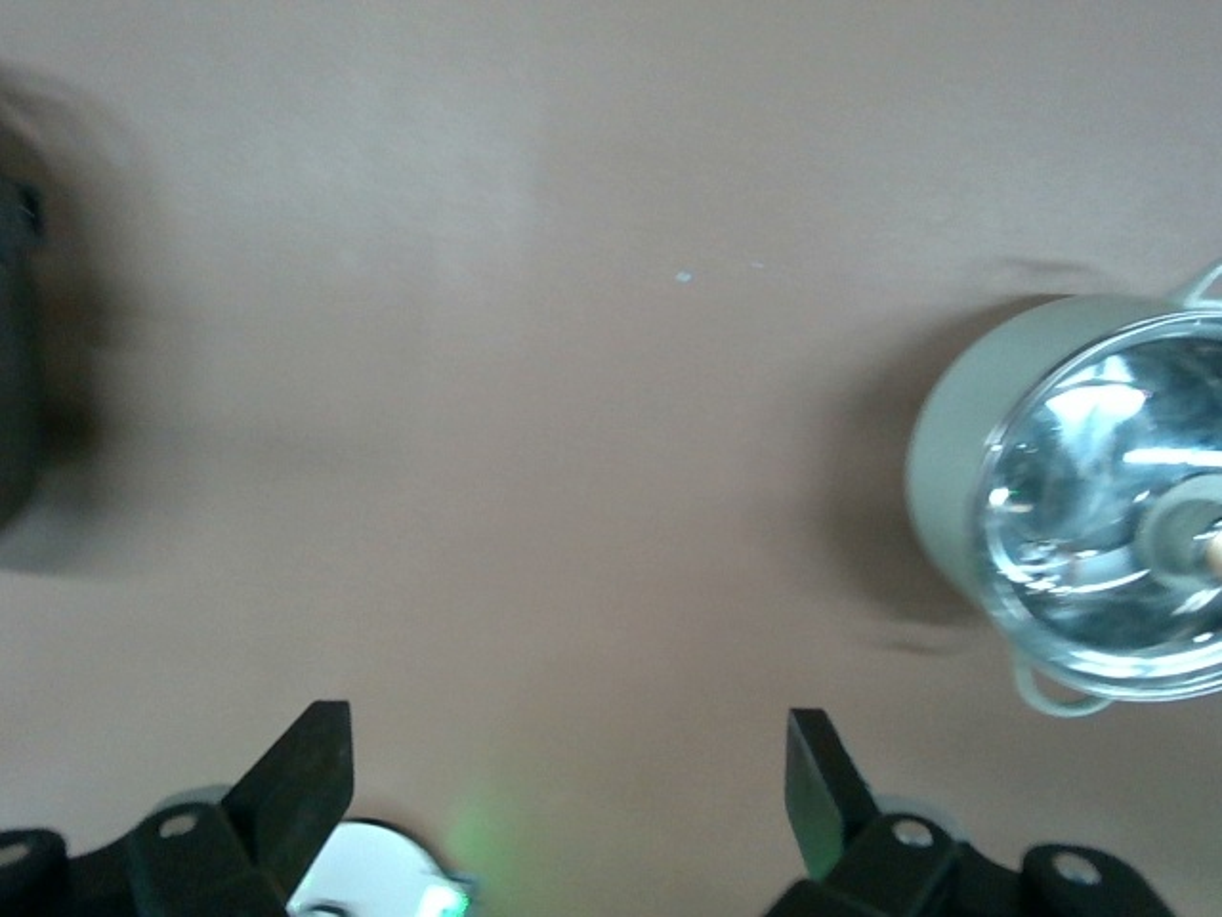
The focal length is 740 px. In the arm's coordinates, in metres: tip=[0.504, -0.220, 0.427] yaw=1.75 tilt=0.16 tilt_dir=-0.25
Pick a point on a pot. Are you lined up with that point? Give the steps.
Pot: at (955, 459)
Where the gripper would land: (640, 419)
Offset right in the picture ~ 0.208 m
Offset up in the picture ~ -0.010 m
Picture right, in the arm's axes = (cos(yaw), sin(yaw)) = (cos(1.75), sin(1.75)) = (-0.178, 0.984)
Picture up, in the arm's axes = (-sin(yaw), cos(yaw)) = (-0.984, -0.178)
Move = offset right * picture right + offset up * picture up = 0.208 * (-0.178, 0.984) + (-0.010) * (-0.984, -0.178) = (-0.027, 0.206) m
Goal = tip + move = (0.504, -0.220) + (-0.027, 0.206) = (0.477, -0.014) m
Distance to move = sqrt((-0.027)**2 + 0.206**2) = 0.208 m
Lined up (within 0.02 m)? 0.208 >= 0.02, so no
